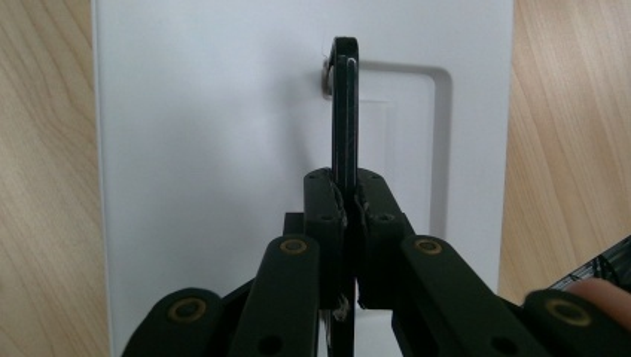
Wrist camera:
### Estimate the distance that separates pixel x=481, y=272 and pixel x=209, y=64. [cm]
approx. 19cm

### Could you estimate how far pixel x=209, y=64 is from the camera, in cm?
approx. 15cm

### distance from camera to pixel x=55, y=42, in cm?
approx. 14cm

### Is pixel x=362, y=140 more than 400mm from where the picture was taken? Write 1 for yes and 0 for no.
0

